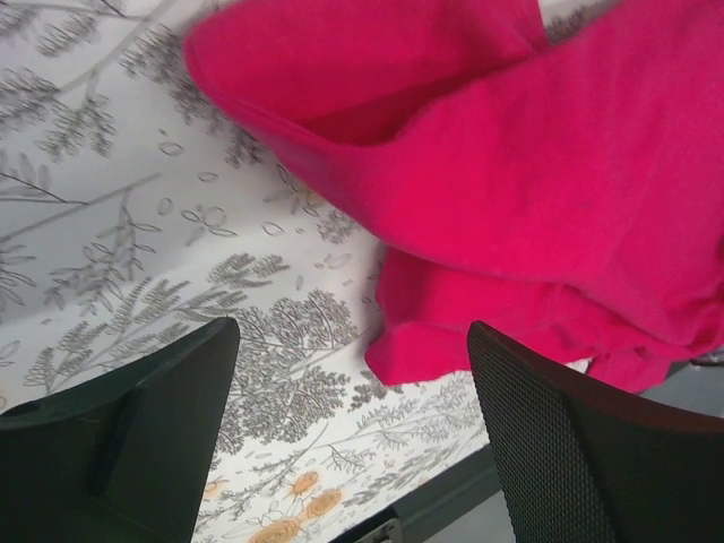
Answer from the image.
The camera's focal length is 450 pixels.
Query: Which of the point at [700, 348] and the point at [582, 279] is at the greater distance from the camera?
Result: the point at [700, 348]
Query: How far away from the viewer does the point at [419, 322] sit?
Result: ~20.2 cm
Query: Is the point at [661, 399] more in the foreground than the point at [637, 465]? (yes/no)
Result: no
Query: Find which of the point at [155, 501] and the point at [356, 160] lies farther from the camera.
Result: the point at [356, 160]
